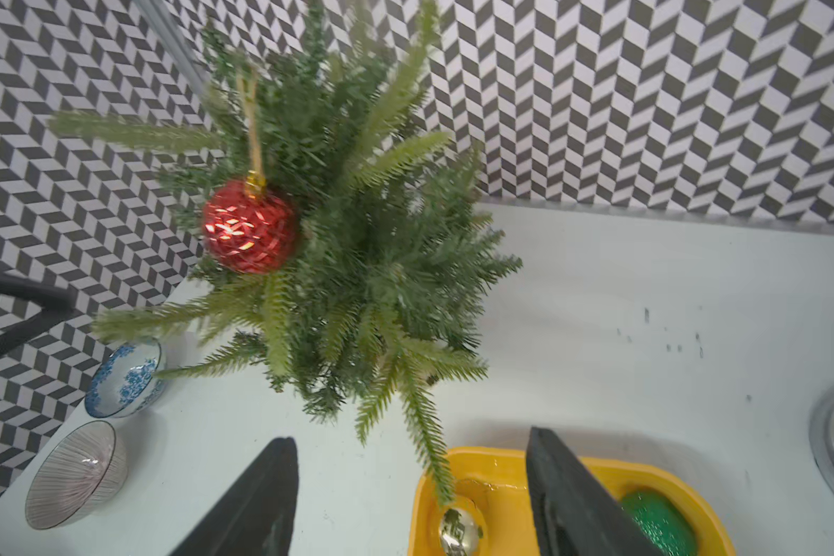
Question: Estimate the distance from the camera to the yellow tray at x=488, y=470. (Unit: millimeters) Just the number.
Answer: 366

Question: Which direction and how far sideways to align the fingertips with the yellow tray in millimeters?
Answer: right 107

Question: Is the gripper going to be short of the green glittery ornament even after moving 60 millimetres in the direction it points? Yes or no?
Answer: Yes.

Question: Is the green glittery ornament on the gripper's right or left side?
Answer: right

